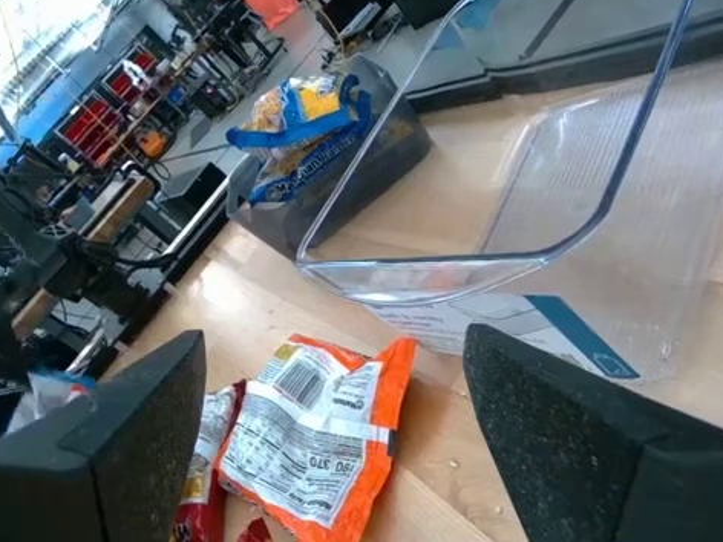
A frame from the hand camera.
Input: What's the straight-line gap from fingertip to the packet at (307, 460)?
Options: 5.4 cm | 19.1 cm | 10.1 cm
Output: 19.1 cm
